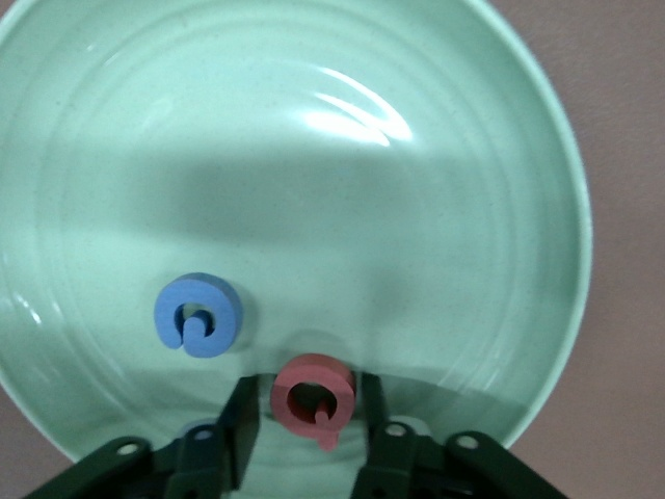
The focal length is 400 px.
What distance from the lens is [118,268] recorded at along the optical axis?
149mm

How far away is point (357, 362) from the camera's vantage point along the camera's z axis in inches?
6.02

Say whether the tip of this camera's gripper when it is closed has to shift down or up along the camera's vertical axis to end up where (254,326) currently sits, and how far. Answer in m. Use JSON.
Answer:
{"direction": "up", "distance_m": 0.031}

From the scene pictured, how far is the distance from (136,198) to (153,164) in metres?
0.01

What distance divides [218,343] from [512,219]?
0.363ft

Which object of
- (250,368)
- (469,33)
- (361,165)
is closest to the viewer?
(469,33)

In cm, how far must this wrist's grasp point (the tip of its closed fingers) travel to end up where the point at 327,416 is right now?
1.6

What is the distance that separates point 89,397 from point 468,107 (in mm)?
174

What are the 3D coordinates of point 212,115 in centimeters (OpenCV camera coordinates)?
(-4.1, -4.5, 13.4)

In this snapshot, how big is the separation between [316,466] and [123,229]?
0.386 ft

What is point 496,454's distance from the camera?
10.2cm

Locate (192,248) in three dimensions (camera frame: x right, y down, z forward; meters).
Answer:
(-0.052, -0.001, 0.146)

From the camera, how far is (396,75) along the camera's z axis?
0.413 ft

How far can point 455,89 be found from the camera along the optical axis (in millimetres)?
123

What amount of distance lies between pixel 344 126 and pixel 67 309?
0.408 ft

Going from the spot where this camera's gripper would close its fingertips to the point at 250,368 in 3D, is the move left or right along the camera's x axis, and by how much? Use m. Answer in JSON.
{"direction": "left", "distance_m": 0.022}

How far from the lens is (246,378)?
15.3 cm

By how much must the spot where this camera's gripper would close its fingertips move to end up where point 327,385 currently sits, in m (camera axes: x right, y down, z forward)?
(0.008, -0.011, -0.017)

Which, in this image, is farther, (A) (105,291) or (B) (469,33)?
(A) (105,291)

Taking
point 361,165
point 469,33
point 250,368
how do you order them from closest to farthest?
point 469,33 < point 361,165 < point 250,368

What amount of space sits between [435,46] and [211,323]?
12.0 cm

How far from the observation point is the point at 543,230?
0.13 meters

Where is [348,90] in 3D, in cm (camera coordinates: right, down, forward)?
(0.4, -5.2, 12.9)

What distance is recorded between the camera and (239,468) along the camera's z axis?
0.13 m

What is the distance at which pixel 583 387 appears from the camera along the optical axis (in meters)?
0.15

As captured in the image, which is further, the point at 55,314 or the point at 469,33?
the point at 55,314

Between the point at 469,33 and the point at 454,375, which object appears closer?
the point at 469,33
